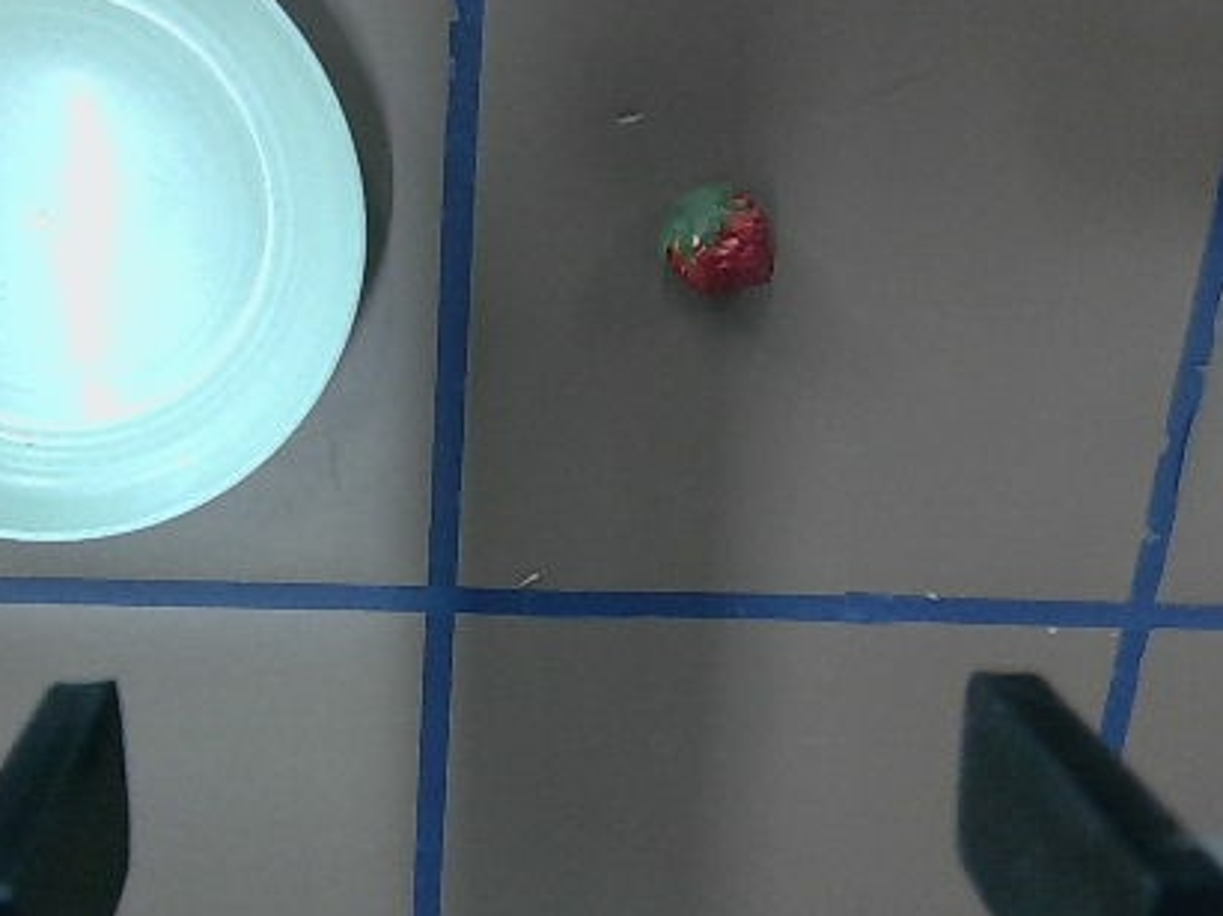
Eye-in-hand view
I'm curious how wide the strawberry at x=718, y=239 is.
1.2 in.
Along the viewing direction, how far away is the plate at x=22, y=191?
16.6 in.
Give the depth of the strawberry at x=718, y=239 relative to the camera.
16.1 in.
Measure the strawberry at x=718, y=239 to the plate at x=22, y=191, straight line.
8.2 in.
